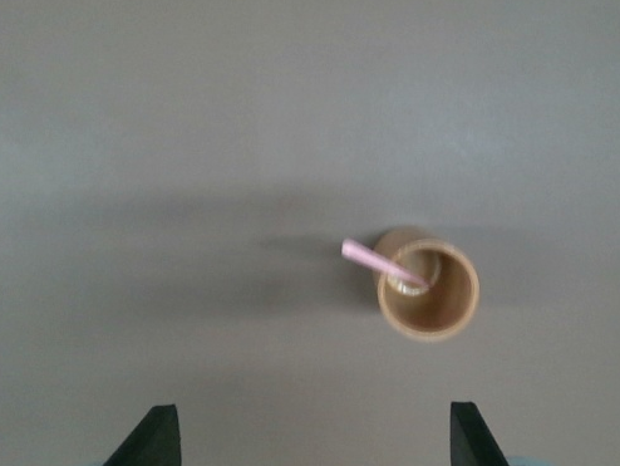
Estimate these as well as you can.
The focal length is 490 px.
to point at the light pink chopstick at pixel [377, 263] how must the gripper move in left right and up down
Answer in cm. 3.5 to the right, then 1.8 up
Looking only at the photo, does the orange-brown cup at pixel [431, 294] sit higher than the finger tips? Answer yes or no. yes
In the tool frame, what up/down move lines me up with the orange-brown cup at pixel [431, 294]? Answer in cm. 3.4 down
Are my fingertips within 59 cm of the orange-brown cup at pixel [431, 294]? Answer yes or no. yes
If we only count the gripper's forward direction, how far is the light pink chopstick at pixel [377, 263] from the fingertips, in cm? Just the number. 19.6
